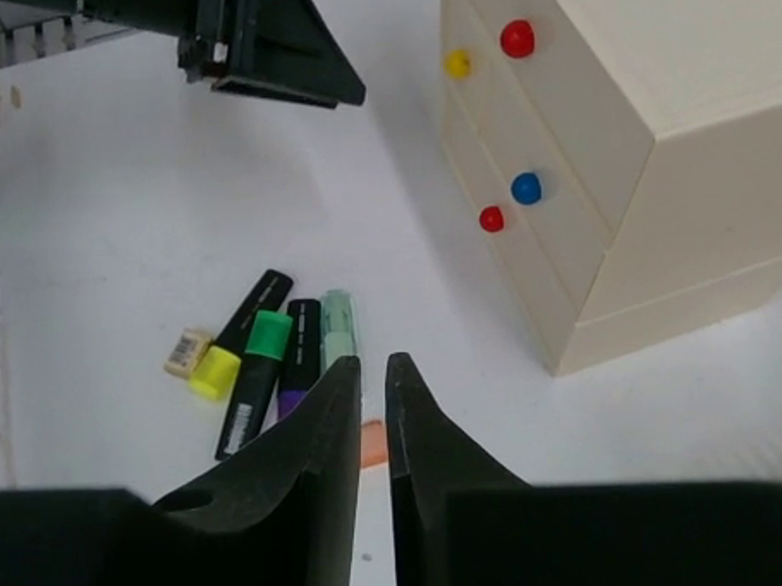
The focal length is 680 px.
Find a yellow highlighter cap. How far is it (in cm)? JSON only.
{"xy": [213, 378], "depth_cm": 45.7}
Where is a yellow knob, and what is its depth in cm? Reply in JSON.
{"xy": [458, 62], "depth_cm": 44.5}
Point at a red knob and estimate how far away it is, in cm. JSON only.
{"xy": [519, 40], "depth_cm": 34.0}
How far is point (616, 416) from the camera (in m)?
0.450
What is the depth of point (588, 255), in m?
0.352
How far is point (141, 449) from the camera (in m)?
0.448
